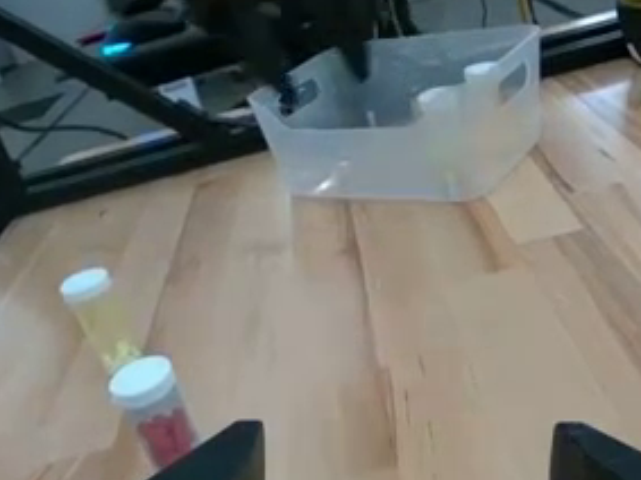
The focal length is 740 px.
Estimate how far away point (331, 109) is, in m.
0.599
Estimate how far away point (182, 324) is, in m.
0.454
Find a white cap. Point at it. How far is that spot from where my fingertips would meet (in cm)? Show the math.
Where the fingertips would meet: pixel (419, 448), depth ~ 10.9 cm
White cap: pixel (143, 379), depth ~ 29.3 cm
Forward = object depth - fingertip depth = 29.3 - 10.9 = 18.4 cm
Right of the fingertips ~ -9.2 cm
Down from the fingertips ~ 0.4 cm
Straight-line distance = sqrt(forward**2 + right**2 + down**2) = sqrt(18.4**2 + (-9.2)**2 + 0.4**2) = 20.6 cm
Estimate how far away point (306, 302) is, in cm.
44.0
